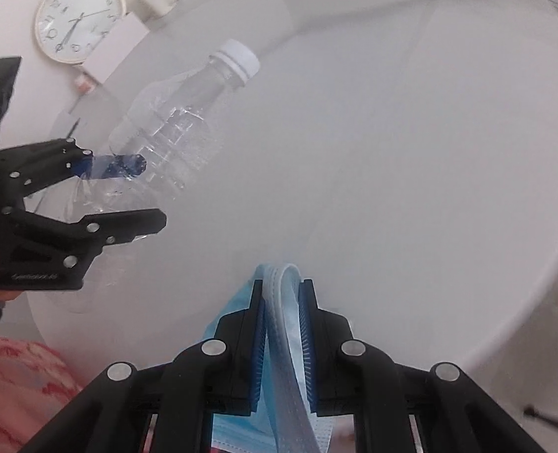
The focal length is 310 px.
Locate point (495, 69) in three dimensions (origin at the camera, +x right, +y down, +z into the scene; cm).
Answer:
(25.0, -17.8, 25.0)

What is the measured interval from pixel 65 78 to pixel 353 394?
2.972ft

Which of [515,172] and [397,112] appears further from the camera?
[397,112]

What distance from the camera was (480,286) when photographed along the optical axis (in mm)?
201

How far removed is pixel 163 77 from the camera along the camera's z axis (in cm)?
48.4

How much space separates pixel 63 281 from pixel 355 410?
13.1 cm

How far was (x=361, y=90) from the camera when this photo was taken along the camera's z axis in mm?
308

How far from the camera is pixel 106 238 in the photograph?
0.452 feet

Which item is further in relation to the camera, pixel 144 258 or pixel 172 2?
pixel 172 2

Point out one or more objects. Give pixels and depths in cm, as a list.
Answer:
- table (432,135): 25.9 cm

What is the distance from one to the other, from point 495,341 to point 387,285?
4.15 inches

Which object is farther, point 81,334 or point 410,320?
point 81,334

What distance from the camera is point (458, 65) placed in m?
0.270

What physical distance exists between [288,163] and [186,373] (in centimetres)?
26.5

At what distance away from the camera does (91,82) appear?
606 mm

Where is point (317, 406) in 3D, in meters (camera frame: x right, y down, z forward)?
(0.010, 0.047, 0.068)

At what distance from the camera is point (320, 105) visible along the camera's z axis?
32.0cm

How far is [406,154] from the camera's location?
26.3cm
